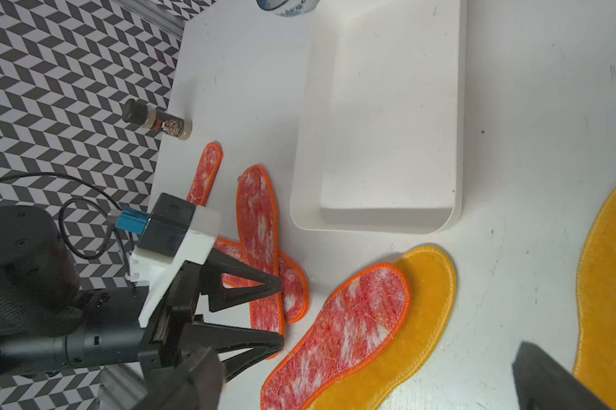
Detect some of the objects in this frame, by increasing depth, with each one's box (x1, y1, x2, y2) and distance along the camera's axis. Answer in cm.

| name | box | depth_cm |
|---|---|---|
| red insole | [214, 238, 310, 324] | 36.1 |
| red insole | [236, 165, 285, 336] | 42.2 |
| spice jar | [122, 98, 192, 141] | 53.7 |

